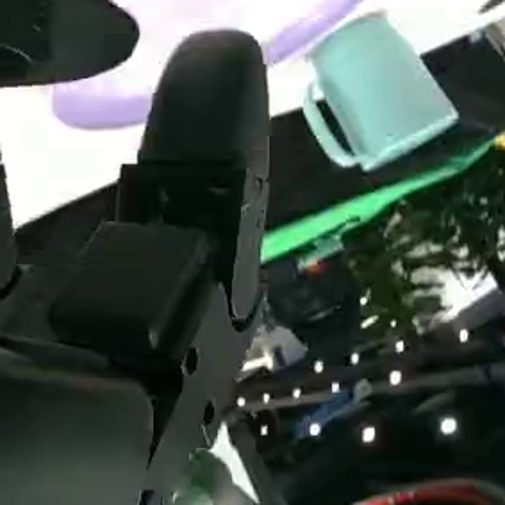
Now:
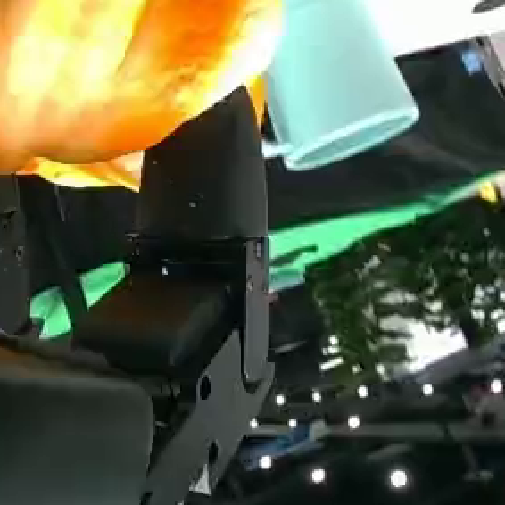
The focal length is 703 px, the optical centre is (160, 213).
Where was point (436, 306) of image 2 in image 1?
[463, 252]
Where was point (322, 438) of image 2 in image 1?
[366, 397]
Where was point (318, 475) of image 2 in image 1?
[369, 434]
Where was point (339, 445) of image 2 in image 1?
[384, 402]
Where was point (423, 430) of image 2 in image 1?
[466, 376]
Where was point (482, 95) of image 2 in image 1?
[487, 61]
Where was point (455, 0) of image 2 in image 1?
[463, 8]
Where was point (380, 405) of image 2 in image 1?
[420, 358]
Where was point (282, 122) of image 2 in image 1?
[357, 139]
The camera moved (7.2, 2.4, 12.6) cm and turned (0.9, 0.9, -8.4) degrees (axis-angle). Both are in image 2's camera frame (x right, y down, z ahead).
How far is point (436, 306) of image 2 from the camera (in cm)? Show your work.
In image 1: (463, 252)
Lens distortion: small
With the camera's turn undone = (463, 252) rotated by (-0.9, -0.9, 8.4) degrees = (441, 306)
Parallax in x = 441 - 436 = 5 px, too small to triangulate
Estimated depth: about 391.8 cm
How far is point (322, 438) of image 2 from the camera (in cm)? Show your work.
In image 1: (366, 397)
Lens distortion: small
With the camera's turn undone = (366, 397) rotated by (-0.9, -0.9, 8.4) degrees = (325, 435)
Parallax in x = 325 - 322 = 3 px, too small to triangulate
Estimated depth: about 488.0 cm
